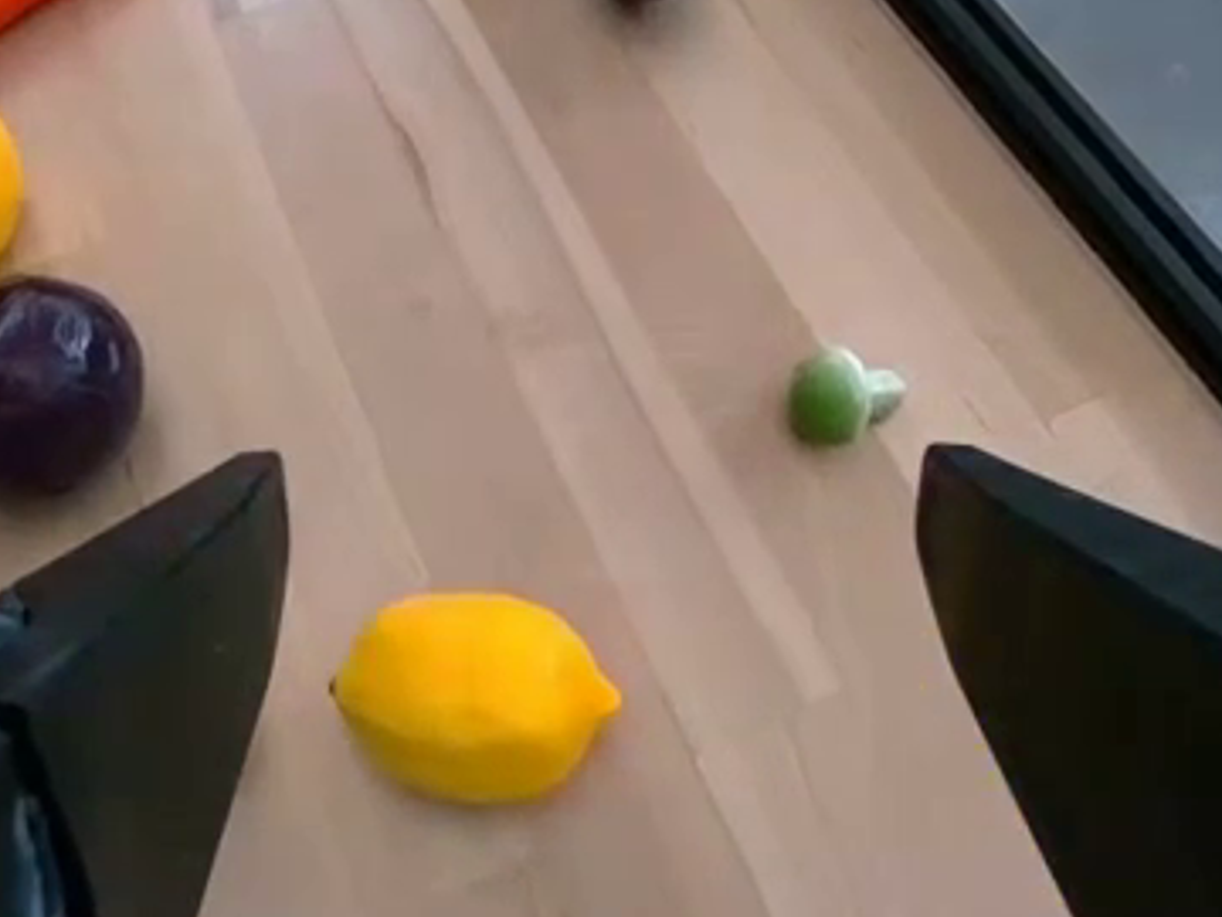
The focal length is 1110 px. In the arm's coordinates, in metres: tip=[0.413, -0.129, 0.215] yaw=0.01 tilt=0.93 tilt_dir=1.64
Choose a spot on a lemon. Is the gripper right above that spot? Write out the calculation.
Lemon: pixel (476, 691)
Going straight down, the gripper lands at: (578, 833)
Gap right in the picture ≈ -0.024 m
Gap up in the picture ≈ 0.025 m
Picture right, in the arm's axes = (cos(yaw), sin(yaw)) = (cos(0.01), sin(0.01)) = (1.000, 0.010)
Picture up, in the arm's axes = (-sin(yaw), cos(yaw)) = (-0.010, 1.000)
Move = gap right * picture right + gap up * picture up = -0.024 * (1.000, 0.010) + 0.025 * (-0.010, 1.000) = (-0.024, 0.025) m
Goal = tip + move = (0.413, -0.129) + (-0.024, 0.025) = (0.389, -0.104) m
Distance to move = sqrt((-0.024)^2 + 0.025^2) = 0.035 m
Lined up (within 0.02 m)? 0.035 >= 0.02, so no
